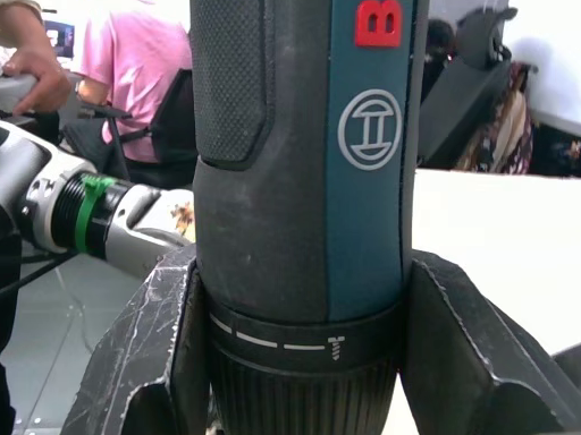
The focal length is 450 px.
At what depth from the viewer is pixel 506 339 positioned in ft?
0.209

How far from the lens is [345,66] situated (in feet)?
0.198

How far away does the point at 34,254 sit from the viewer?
27.9 centimetres

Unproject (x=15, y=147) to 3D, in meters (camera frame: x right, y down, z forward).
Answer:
(-0.171, -0.043, 0.266)

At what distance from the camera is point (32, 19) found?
2.214 feet

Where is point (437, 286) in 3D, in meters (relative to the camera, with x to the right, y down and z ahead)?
(0.024, 0.011, 0.074)

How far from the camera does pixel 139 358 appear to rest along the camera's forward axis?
0.195 ft

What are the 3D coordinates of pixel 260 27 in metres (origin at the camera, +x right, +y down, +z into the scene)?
(-0.004, -0.025, 0.059)

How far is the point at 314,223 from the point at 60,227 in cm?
24.8

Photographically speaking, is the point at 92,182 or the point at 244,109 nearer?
the point at 244,109

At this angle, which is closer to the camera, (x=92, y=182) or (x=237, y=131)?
(x=237, y=131)

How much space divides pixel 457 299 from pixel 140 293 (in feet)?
0.164

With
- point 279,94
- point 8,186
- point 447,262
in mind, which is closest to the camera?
point 279,94

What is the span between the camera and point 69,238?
0.270m

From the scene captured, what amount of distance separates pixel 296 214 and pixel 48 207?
248 millimetres

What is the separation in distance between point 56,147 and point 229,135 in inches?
10.58

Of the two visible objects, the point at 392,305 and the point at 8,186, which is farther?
the point at 8,186

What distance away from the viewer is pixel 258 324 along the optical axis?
0.071 m

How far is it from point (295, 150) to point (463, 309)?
0.113ft

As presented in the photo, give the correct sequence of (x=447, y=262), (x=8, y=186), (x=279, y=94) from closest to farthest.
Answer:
(x=279, y=94) < (x=447, y=262) < (x=8, y=186)

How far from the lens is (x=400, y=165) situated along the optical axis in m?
0.069

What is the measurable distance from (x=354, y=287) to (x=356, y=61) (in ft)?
0.110

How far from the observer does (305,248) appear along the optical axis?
66 millimetres
